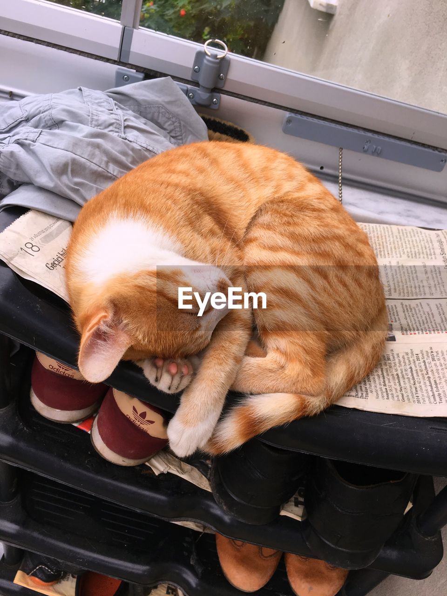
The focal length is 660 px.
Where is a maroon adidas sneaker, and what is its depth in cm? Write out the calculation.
Position in the image: (127, 430)
Edge pixels: (98, 412), (161, 449)
Span in the image = sqrt((161 - 98)^2 + (449 - 412)^2) = 73 px
Physical span: about 7.3 cm
Depth = focal length * physical span / span in the image = 660 * 7.3 / 73 = 66.0 cm
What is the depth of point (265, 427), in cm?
57.9
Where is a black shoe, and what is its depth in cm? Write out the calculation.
Position in the image: (353, 510)
Edge pixels: (312, 551), (392, 470)
Span in the image = sqrt((392 - 312)^2 + (551 - 470)^2) = 114 px
Physical span: about 11.0 cm
Depth = focal length * physical span / span in the image = 660 * 11.0 / 114 = 63.7 cm
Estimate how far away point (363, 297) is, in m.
0.67
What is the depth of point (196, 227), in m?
0.68
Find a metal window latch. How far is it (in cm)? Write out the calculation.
Position in the image: (208, 74)
Edge pixels: (199, 104), (218, 39)
Span in the image = sqrt((218 - 199)^2 + (104 - 39)^2) = 68 px
Physical span: about 9.3 cm
Depth = focal length * physical span / span in the image = 660 * 9.3 / 68 = 90.3 cm
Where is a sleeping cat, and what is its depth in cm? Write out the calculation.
Position in the image: (217, 253)
Edge pixels: (78, 217), (376, 361)
Span in the image = sqrt((376 - 78)^2 + (361 - 217)^2) = 331 px
Physical span: about 32.9 cm
Depth = focal length * physical span / span in the image = 660 * 32.9 / 331 = 65.6 cm
